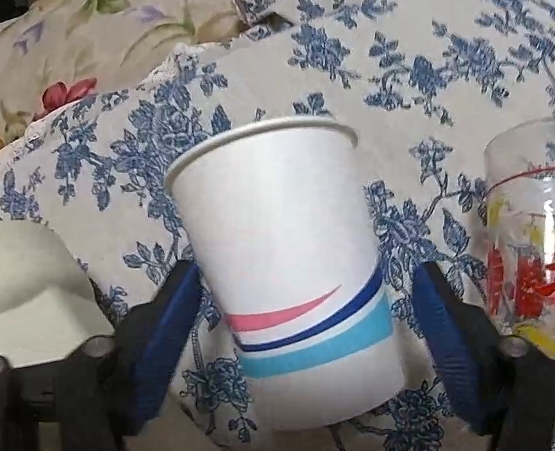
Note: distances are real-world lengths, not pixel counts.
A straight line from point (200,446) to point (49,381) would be 6.4cm long.
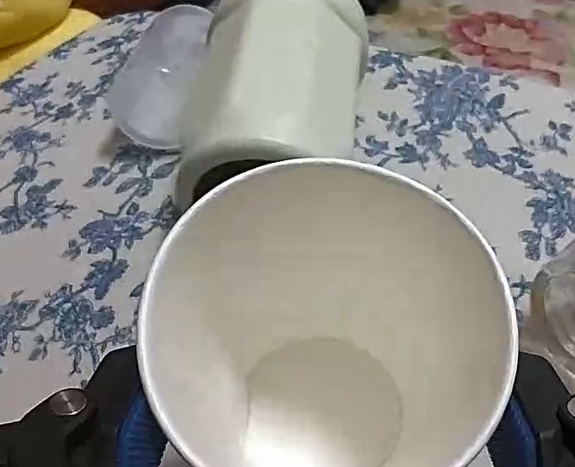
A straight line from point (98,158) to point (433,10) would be 98.6cm long.
